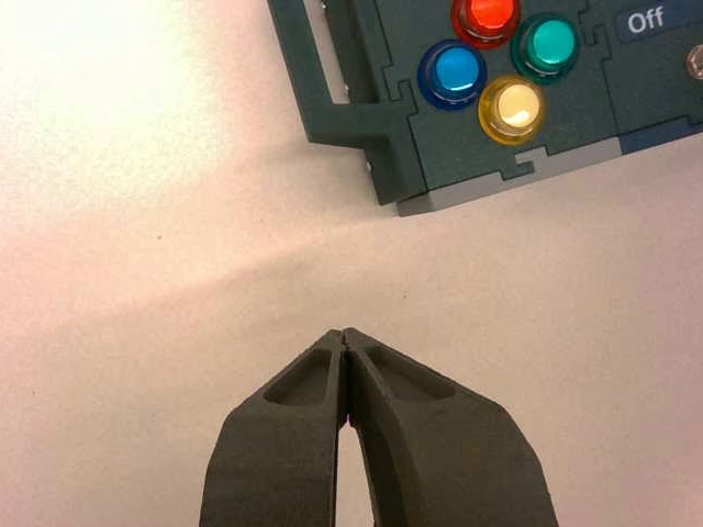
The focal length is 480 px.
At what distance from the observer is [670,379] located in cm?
34.8

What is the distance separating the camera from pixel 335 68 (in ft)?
1.01

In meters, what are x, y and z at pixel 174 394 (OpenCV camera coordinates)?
(-0.117, 0.087, 0.305)

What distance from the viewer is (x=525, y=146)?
0.24 meters

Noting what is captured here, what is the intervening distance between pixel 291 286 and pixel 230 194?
0.234 ft

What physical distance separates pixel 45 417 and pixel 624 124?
0.38 metres

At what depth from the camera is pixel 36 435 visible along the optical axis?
0.966 ft

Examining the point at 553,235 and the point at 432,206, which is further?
the point at 553,235

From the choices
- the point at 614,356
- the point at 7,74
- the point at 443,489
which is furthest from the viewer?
the point at 614,356

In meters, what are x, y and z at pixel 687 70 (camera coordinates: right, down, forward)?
(0.162, -0.094, 0.244)

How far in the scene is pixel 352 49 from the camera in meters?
0.25

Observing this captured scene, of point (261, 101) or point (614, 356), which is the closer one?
point (261, 101)

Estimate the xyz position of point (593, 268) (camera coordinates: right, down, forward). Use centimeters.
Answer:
(16.3, 0.3, 33.6)

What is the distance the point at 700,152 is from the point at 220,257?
0.33 m

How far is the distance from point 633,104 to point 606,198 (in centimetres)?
10.4

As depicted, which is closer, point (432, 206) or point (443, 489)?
point (443, 489)

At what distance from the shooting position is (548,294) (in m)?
0.33

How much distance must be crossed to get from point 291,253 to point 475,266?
0.402ft

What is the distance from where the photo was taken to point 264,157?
0.30m

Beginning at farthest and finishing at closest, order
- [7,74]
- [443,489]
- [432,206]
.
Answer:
[7,74] → [432,206] → [443,489]

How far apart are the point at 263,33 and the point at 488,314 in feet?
0.77

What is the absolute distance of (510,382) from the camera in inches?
13.12

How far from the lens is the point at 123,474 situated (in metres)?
0.30
